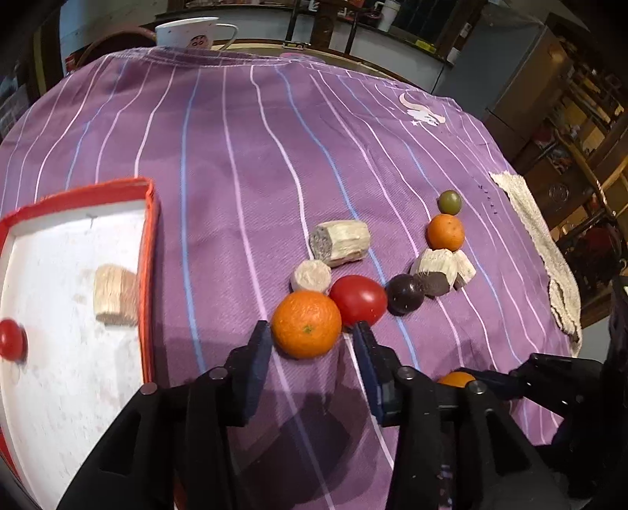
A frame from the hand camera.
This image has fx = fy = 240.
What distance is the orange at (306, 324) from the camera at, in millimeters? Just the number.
112
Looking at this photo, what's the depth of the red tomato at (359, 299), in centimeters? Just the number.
12.8
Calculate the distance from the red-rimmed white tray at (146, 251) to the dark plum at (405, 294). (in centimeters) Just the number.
15.4
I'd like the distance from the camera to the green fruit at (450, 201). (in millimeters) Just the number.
215
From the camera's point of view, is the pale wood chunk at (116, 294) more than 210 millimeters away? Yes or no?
no
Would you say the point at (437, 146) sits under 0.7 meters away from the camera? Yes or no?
yes
